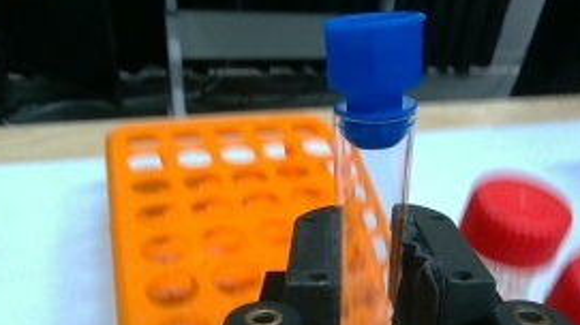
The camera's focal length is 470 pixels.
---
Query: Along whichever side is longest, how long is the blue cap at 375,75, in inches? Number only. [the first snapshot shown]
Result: 0.7
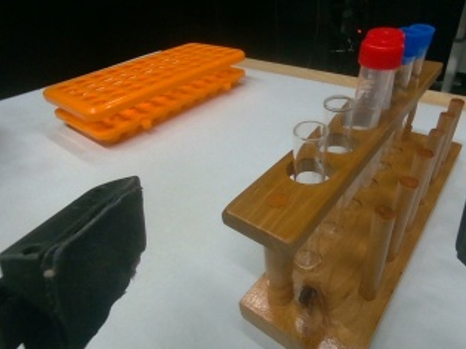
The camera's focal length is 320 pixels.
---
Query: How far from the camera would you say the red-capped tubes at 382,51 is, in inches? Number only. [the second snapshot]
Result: 6.0
